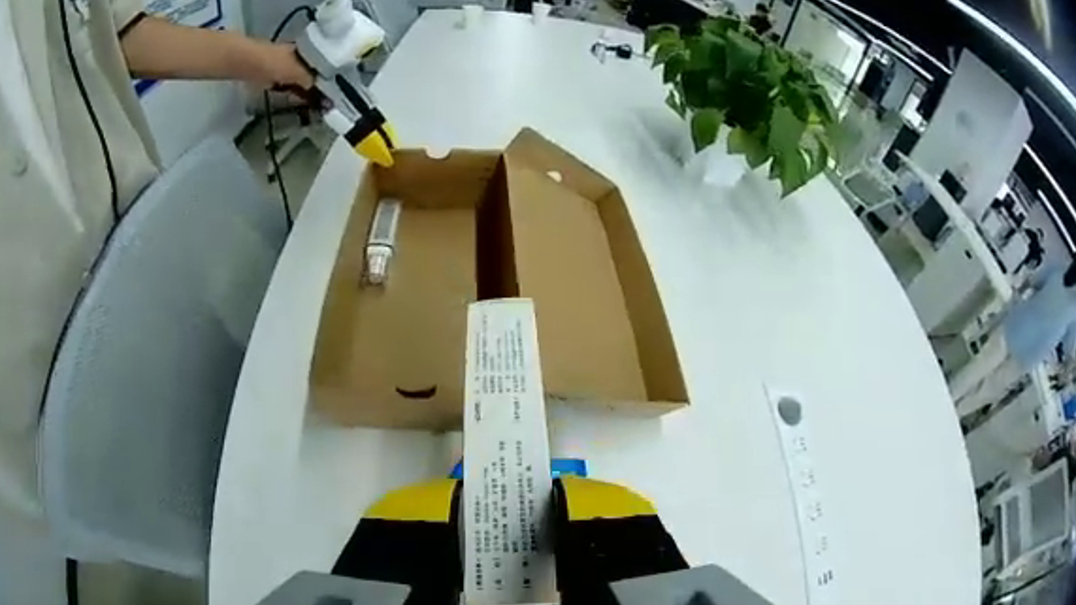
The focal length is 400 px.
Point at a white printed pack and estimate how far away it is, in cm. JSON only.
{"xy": [505, 443], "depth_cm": 12.1}
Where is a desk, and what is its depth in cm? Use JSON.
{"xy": [788, 313], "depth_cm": 46.0}
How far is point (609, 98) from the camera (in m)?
0.798
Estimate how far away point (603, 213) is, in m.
0.488
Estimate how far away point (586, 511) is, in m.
0.088
